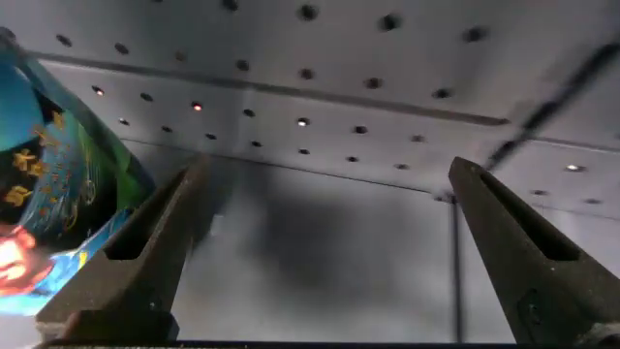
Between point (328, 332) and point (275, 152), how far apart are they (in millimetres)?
101

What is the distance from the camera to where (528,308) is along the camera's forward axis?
0.078 metres

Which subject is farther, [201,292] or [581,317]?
[201,292]

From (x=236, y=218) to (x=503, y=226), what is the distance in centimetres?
13.8

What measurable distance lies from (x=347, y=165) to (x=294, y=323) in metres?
0.089

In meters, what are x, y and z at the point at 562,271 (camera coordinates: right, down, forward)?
(0.058, 0.023, 0.071)

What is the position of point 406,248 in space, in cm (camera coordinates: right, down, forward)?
(5.6, 4.3, 17.8)

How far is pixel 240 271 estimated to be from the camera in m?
0.170

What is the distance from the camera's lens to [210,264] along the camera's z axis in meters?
0.172

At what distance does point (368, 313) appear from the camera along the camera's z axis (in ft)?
0.526

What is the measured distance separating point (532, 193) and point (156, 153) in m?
0.227

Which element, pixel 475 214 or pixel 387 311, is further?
pixel 387 311

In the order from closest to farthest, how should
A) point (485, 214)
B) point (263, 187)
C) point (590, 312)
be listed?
1. point (590, 312)
2. point (485, 214)
3. point (263, 187)

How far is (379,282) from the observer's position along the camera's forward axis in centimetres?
16.8

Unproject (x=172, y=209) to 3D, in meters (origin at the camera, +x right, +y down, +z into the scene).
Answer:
(-0.039, 0.011, 0.090)

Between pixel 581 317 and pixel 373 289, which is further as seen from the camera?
pixel 373 289

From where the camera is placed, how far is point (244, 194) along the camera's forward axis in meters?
0.193

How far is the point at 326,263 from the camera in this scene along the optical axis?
6.85 inches

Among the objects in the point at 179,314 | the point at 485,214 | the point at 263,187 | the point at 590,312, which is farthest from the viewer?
the point at 263,187

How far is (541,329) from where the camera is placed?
74 millimetres

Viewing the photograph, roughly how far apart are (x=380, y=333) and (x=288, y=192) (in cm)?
9.2

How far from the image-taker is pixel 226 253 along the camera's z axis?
0.175 m

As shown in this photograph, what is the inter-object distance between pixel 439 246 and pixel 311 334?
86mm
